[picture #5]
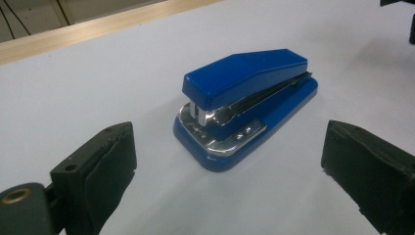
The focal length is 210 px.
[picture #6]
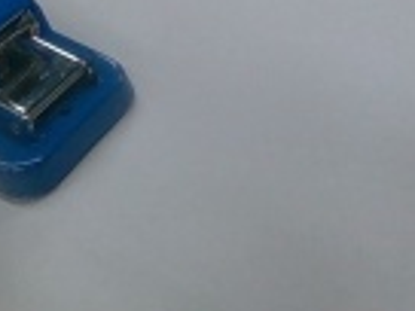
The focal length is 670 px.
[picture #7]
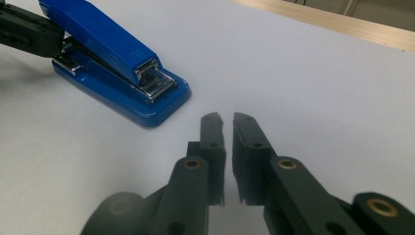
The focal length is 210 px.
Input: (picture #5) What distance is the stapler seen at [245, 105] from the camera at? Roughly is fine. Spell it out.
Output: One hundred fifty-three millimetres
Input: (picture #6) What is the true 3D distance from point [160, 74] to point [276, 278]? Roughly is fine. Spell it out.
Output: Seventy-five millimetres
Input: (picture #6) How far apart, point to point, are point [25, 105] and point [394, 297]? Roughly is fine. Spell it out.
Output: Ninety-nine millimetres
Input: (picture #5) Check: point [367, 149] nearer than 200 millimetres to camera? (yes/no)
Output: Yes
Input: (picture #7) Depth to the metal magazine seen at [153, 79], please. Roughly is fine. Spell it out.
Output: One hundred fifty-six millimetres
